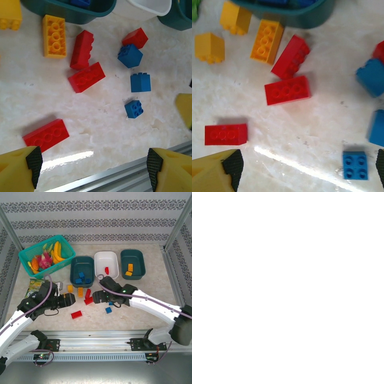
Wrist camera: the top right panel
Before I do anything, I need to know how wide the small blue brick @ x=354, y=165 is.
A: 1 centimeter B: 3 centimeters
B

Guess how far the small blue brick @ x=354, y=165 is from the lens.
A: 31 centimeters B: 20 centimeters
B

